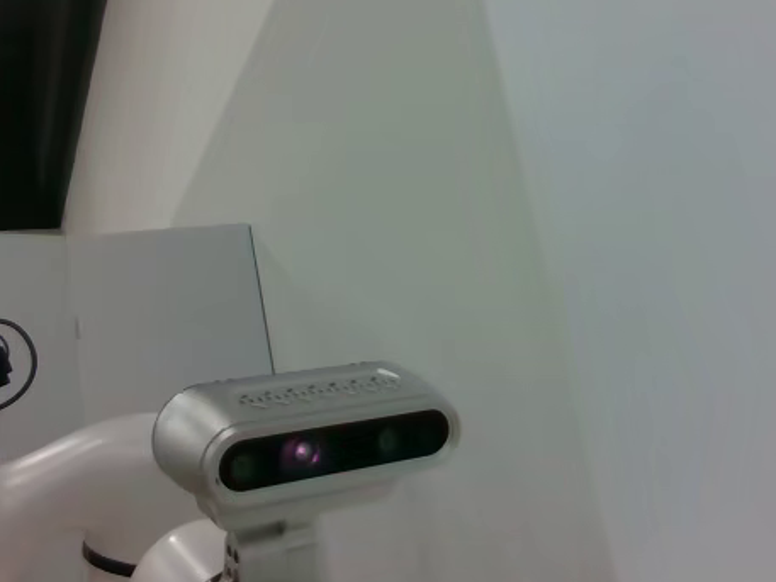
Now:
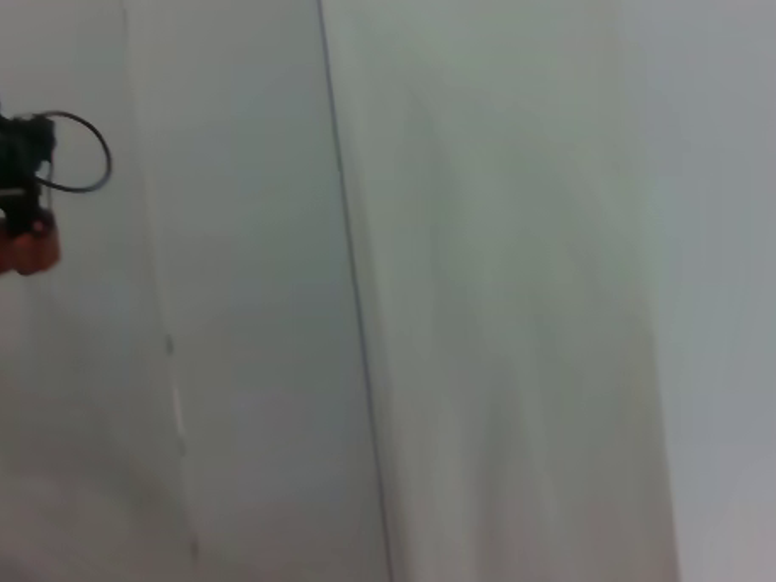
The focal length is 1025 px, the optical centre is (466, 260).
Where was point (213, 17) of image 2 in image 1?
[162, 325]
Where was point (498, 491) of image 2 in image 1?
out of view
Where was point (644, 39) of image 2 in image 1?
[568, 315]
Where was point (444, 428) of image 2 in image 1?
out of view
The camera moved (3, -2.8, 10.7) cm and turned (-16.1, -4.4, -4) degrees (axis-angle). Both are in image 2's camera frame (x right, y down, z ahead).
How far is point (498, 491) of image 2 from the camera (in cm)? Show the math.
Match in image 1: out of view, so can't triangulate
Depth: about 115.3 cm
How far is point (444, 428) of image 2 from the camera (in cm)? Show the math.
Match in image 1: out of view, so can't triangulate
Depth: about 130.8 cm
